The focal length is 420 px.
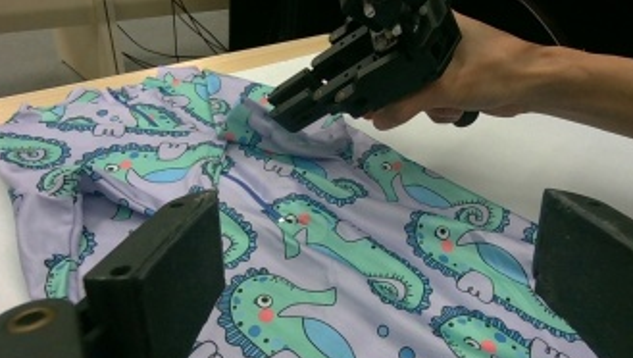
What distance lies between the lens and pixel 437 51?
245mm

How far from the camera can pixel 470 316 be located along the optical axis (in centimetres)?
22.8

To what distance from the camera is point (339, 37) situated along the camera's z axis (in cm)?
30.4

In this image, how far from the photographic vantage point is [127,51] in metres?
2.106

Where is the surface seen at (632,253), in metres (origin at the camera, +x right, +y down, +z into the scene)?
(0.055, 0.013, 0.068)

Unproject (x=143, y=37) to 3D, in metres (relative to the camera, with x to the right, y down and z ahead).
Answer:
(-0.852, -0.699, 2.128)

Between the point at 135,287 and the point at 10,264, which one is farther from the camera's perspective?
the point at 10,264

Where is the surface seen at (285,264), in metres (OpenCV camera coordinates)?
(-0.018, 0.051, 0.249)

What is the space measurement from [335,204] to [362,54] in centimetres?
10.8

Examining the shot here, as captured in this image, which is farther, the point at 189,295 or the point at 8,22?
the point at 8,22

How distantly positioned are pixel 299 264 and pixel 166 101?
8.83 inches

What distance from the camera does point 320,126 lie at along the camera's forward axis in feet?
1.150

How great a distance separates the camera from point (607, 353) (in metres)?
0.074

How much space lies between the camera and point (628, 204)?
1.125ft

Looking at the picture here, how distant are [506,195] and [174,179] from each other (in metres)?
0.259

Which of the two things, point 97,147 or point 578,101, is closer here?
point 578,101

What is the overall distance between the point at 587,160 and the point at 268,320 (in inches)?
14.07

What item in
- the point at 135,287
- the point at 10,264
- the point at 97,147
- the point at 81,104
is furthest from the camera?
the point at 81,104

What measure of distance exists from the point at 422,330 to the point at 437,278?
4.7cm

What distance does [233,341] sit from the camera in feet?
0.680

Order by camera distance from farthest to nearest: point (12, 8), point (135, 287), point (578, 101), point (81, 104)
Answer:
point (12, 8), point (81, 104), point (578, 101), point (135, 287)

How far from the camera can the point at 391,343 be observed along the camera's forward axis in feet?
0.692

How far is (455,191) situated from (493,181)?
5.6cm
